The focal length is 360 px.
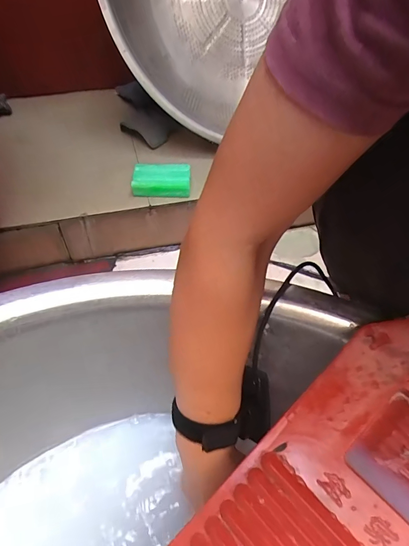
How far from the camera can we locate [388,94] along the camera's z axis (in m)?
0.160

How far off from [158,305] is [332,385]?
181 millimetres

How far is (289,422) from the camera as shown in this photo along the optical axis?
0.950ft

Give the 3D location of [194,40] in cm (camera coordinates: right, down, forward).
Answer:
(-2.1, -49.6, 76.0)

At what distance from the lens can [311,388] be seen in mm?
298

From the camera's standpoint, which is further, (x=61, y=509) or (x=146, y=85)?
(x=146, y=85)

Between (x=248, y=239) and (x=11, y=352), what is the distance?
0.898 feet

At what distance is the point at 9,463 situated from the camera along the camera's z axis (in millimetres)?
403

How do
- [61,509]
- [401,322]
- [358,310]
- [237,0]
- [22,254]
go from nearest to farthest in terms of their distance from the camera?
[401,322], [358,310], [61,509], [22,254], [237,0]

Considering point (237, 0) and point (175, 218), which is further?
point (237, 0)

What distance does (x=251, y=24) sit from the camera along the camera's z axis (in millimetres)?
780

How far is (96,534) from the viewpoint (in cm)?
38.0

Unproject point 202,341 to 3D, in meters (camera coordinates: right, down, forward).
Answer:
(-0.001, 0.053, 0.274)

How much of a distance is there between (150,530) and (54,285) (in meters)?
0.279

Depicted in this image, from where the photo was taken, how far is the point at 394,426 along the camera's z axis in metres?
0.281

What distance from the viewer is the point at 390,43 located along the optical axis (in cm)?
14.4

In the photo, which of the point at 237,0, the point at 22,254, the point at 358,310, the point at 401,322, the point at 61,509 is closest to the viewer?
the point at 401,322

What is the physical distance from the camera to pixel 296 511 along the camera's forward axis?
0.866 feet

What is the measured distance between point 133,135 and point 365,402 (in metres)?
0.680

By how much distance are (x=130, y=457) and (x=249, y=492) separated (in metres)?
0.204

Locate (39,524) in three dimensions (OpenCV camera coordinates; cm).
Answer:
(-17.7, 27.0, 38.2)

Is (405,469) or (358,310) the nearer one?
(405,469)

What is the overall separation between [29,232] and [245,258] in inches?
19.28
